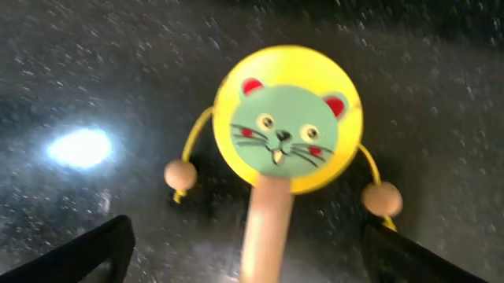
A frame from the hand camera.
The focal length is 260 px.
(1) how far do the fingers have to go forward to get to the wooden rattle drum located at (286, 110)
Measure in centimeters. Use a full sentence.
Solution: In the gripper's forward direction, the gap from the tips to the wooden rattle drum located at (286, 110) measures 0.9cm.
(2) From the jaws, how far left or right is the wooden rattle drum located at (286, 110) in centimeters? Use a full sentence.
Solution: Centering the tool tip on the wooden rattle drum located at (286, 110) calls for a sideways translation of 1.1cm right.
